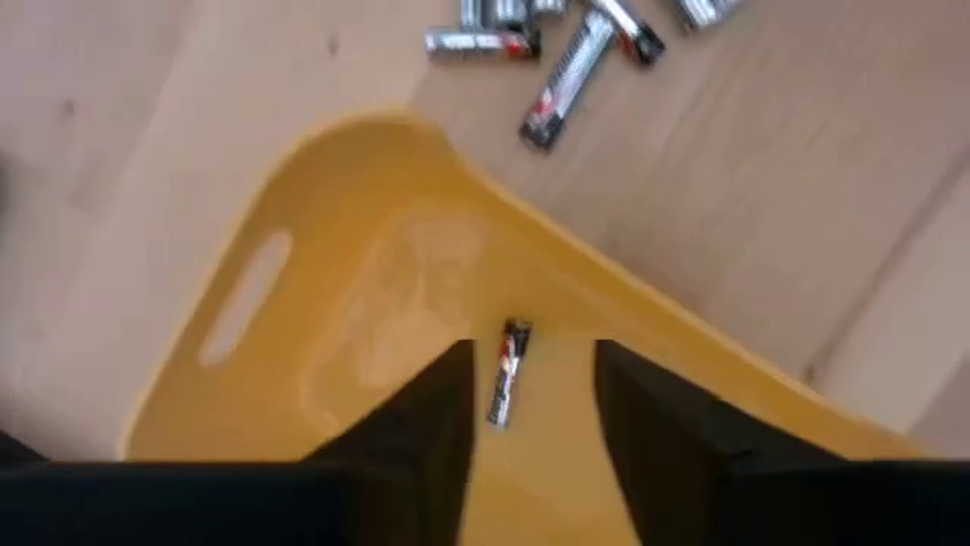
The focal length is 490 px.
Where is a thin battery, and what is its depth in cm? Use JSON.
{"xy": [449, 44], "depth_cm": 18.1}
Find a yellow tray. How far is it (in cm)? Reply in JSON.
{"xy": [426, 257], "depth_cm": 19.5}
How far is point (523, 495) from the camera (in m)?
0.20
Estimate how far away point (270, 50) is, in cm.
19.1
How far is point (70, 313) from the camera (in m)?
0.21
